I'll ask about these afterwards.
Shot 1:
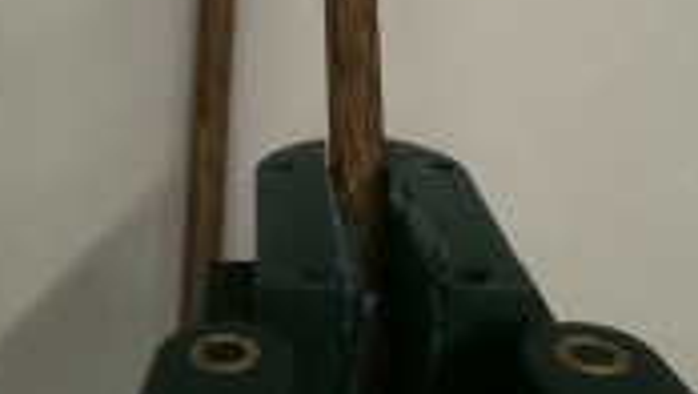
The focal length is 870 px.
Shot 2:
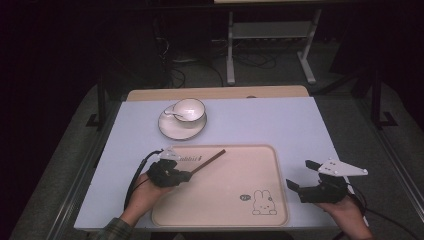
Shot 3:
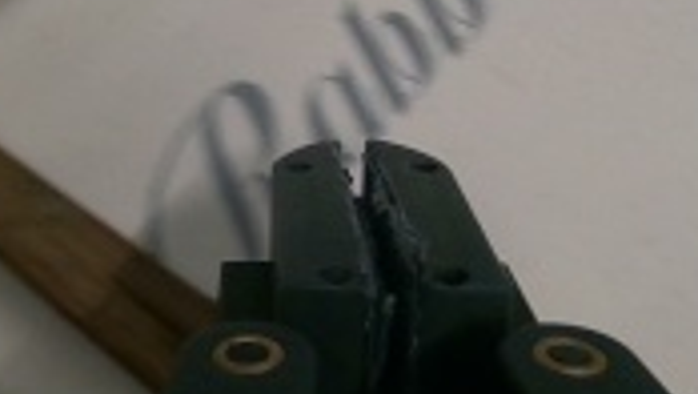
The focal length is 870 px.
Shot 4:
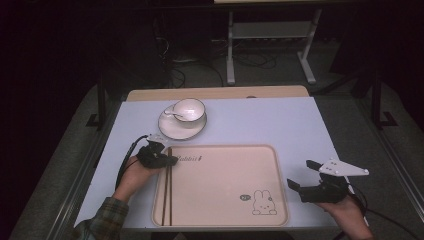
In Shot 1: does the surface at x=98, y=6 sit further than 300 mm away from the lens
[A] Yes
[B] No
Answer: B
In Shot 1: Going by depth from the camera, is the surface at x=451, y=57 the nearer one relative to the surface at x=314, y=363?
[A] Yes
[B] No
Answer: B
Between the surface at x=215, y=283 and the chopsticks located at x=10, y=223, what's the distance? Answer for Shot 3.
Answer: 27 mm.
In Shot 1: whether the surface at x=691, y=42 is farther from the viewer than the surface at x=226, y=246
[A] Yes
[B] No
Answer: A
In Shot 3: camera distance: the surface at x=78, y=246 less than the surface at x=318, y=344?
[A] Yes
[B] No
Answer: B
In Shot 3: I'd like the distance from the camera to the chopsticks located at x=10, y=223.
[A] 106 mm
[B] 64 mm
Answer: A
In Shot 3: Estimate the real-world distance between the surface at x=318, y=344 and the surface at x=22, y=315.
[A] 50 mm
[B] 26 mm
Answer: A
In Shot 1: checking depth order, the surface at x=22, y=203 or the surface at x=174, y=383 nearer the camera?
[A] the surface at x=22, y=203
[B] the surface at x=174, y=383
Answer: B
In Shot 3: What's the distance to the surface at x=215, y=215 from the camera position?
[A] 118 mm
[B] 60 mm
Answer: A
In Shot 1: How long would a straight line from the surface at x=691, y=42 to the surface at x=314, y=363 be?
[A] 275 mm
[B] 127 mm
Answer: B
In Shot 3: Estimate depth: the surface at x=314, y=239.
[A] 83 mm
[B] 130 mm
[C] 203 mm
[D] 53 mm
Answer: A
